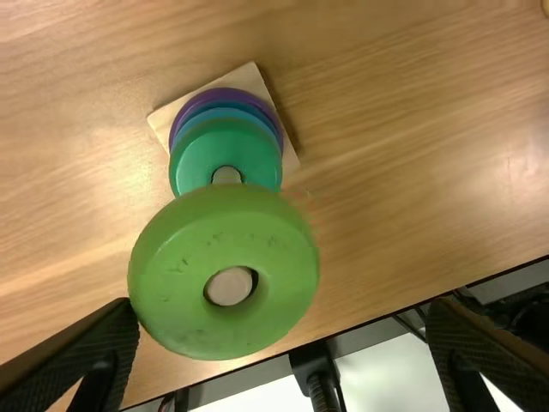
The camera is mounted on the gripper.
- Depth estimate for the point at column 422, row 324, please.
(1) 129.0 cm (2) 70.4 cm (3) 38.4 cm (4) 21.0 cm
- 3
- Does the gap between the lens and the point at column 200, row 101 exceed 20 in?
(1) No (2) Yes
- 1
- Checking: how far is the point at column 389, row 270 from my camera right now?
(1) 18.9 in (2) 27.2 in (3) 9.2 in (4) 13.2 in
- 4
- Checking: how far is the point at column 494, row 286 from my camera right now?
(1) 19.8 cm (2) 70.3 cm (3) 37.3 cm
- 3
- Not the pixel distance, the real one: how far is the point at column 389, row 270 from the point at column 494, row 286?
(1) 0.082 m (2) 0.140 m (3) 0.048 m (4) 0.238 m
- 2
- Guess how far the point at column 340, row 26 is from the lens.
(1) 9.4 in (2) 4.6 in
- 1
